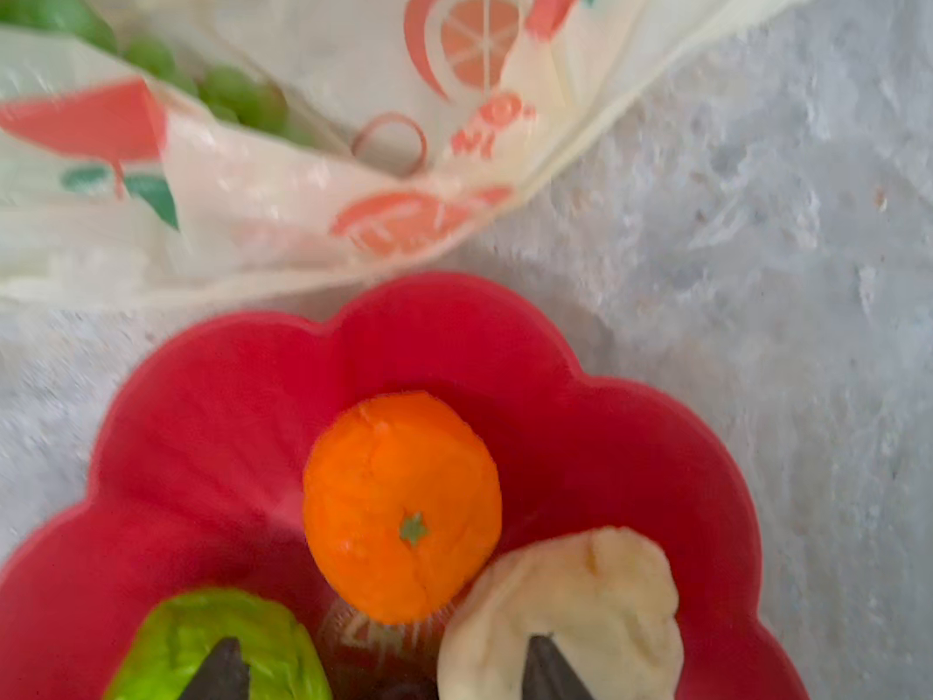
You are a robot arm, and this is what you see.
Q: Moving a pointer rightward across the image, is the orange at (403, 507) reached after the cream bulb?
A: No.
Q: In a left-right flipped copy of this image, is the green kiwi-like ball to the right or left of the gripper?
A: Right.
Q: Which side of the cream bulb is its far side from the gripper, left or right, as the camera sees it?
A: Right.
Q: If the gripper pushed the green kiwi-like ball sideways away from itself, which way would the green kiwi-like ball slide, left or right, from the camera's view?
A: Left.
